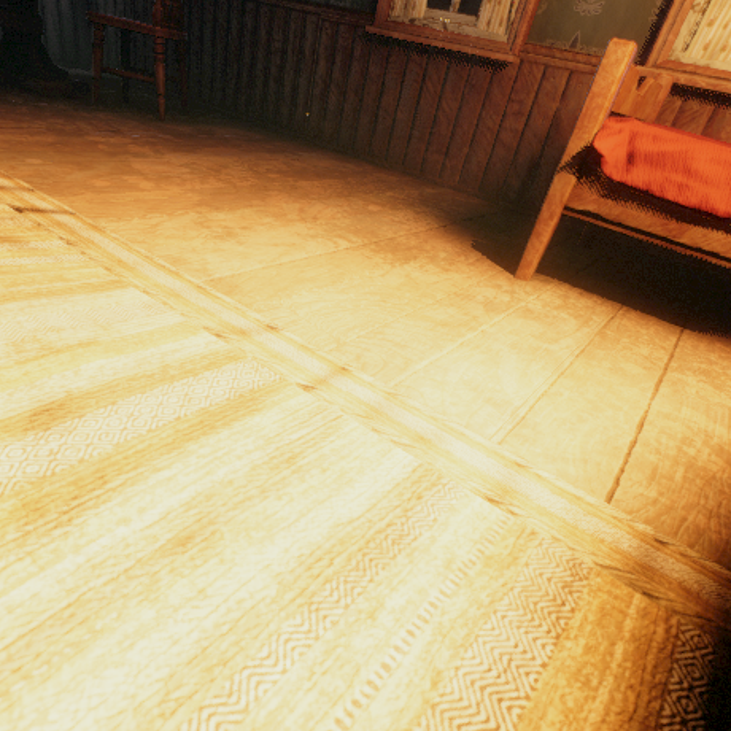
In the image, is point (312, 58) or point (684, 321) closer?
point (684, 321)

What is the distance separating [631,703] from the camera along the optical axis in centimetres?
60

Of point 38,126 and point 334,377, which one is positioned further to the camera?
point 38,126

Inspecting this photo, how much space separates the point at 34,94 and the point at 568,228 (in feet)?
11.9

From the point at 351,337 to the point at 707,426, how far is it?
97cm

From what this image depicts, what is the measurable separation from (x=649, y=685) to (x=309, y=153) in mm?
3730

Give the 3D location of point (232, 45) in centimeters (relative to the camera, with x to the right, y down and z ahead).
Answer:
(-111, -259, 436)

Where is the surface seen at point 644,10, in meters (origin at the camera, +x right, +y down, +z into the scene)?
(1.43, -1.82, 2.92)

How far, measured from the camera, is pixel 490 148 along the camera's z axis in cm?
349

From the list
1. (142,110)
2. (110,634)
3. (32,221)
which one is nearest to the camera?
(110,634)

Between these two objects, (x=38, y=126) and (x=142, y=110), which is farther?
(x=142, y=110)

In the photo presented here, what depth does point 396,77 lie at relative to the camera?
3.69m

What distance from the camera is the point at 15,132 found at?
251 centimetres

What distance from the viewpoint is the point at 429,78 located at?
3.57 meters

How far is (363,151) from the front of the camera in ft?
13.1

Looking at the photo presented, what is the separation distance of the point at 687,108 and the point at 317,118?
247cm

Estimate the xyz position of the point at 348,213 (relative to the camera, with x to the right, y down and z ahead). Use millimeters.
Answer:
(-91, -716, 2523)

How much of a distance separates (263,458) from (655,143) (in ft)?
5.80

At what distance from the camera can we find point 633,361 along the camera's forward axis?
5.51 feet

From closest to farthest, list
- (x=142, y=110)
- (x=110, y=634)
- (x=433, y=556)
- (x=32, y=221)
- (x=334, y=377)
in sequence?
(x=110, y=634)
(x=433, y=556)
(x=334, y=377)
(x=32, y=221)
(x=142, y=110)

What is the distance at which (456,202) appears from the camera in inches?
131

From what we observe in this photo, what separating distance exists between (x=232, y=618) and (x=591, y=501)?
27.6 inches

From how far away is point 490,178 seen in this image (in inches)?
139
